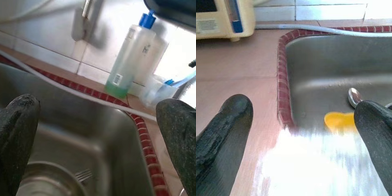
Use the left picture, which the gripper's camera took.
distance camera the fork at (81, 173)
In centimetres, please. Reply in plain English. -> Looking through the camera, the fork at (81, 173) is about 41.1 centimetres away.
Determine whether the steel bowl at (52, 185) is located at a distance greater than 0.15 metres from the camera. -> Yes
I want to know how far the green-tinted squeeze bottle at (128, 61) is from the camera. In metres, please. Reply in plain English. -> Along the camera's viewing axis, the green-tinted squeeze bottle at (128, 61) is 0.434 metres out.
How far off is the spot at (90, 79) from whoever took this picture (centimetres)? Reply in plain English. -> The camera sees the spot at (90, 79) at a depth of 51.7 centimetres.
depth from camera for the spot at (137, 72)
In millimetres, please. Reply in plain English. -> The camera is separated from the spot at (137, 72) by 457 millimetres.
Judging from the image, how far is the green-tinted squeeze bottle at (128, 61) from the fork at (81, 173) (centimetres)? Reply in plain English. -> In the real scene, the green-tinted squeeze bottle at (128, 61) and the fork at (81, 173) are separated by 28.4 centimetres, point to point.
